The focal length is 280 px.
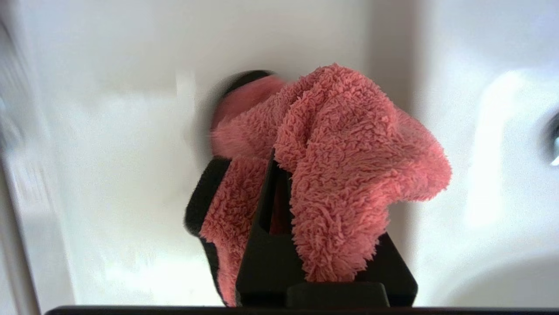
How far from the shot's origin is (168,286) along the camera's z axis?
220mm

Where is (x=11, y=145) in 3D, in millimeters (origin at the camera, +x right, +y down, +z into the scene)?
(-177, -11, 185)

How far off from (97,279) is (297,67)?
21.8cm

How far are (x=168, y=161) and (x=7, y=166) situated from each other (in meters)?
0.103

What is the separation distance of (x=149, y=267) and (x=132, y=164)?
0.080 m

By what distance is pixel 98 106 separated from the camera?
0.191 m

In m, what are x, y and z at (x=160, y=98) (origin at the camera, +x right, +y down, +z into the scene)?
(-0.084, -0.045, 0.200)

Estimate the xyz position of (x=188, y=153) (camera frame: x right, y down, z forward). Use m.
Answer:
(-0.068, -0.006, 0.210)

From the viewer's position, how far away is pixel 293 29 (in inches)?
8.30

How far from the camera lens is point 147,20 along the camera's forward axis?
0.190 metres

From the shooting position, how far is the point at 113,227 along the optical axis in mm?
204

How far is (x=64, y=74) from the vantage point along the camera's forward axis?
0.600 feet

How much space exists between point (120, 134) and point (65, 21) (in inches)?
3.06

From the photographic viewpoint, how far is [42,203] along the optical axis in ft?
0.629

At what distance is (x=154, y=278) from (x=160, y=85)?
145 mm

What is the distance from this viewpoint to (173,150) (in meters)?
0.207

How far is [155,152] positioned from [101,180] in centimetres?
4.1

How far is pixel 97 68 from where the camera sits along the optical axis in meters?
0.187
